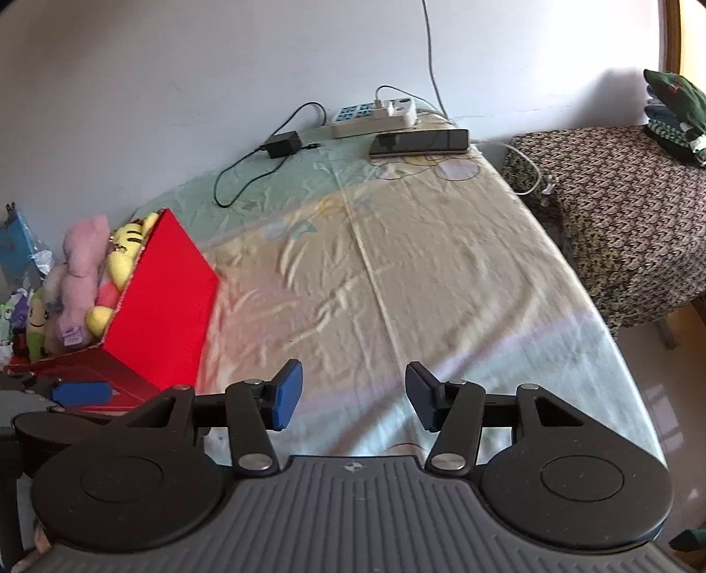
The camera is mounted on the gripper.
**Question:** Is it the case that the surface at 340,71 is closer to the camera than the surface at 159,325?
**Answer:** No

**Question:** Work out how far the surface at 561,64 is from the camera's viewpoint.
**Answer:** 22.8 inches

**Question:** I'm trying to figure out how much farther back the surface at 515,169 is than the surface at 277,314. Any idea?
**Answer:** 14.1 inches

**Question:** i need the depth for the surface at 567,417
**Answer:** 2.6 inches

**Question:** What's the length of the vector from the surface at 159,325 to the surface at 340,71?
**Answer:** 23.9 inches

